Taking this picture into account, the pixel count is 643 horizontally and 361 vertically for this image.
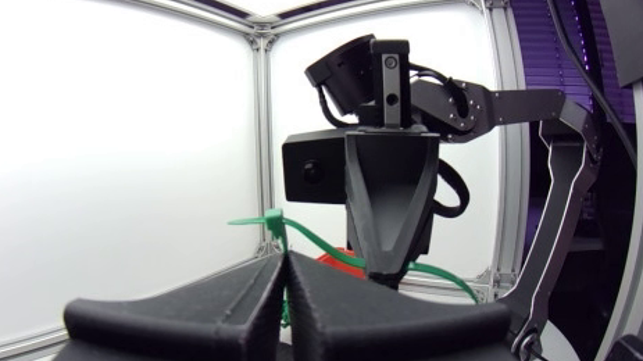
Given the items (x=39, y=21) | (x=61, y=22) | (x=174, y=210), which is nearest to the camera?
(x=39, y=21)

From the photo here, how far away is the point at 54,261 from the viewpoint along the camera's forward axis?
450 mm

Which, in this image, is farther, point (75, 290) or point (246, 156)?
point (246, 156)

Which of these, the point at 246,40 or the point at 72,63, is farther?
the point at 246,40

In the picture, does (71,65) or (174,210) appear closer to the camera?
(71,65)

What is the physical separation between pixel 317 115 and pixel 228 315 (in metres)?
0.892

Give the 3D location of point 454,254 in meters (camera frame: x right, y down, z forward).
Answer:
(0.352, 0.193, 0.759)

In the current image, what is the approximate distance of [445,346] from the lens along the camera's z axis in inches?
1.61

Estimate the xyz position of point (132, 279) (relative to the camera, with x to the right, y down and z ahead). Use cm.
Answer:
(-43.8, 24.0, 62.0)

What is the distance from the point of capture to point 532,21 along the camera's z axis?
6.179ft

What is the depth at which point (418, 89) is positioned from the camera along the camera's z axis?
0.246 meters

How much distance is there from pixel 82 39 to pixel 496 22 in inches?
37.25

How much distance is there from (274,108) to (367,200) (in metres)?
0.902

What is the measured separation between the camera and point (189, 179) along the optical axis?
0.776 m

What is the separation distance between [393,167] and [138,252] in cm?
69.3

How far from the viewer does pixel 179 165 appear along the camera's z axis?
74.7 cm

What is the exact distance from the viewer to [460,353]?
0.040 metres

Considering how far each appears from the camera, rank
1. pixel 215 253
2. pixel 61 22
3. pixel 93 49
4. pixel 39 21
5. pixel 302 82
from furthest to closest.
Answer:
1. pixel 302 82
2. pixel 215 253
3. pixel 93 49
4. pixel 61 22
5. pixel 39 21

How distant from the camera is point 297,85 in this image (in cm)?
93.5

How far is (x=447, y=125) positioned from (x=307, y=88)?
0.726m

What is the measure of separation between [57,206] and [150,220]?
240 millimetres

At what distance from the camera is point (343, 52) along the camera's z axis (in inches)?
9.44

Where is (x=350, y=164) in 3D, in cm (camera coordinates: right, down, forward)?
(1.4, -0.8, 15.2)
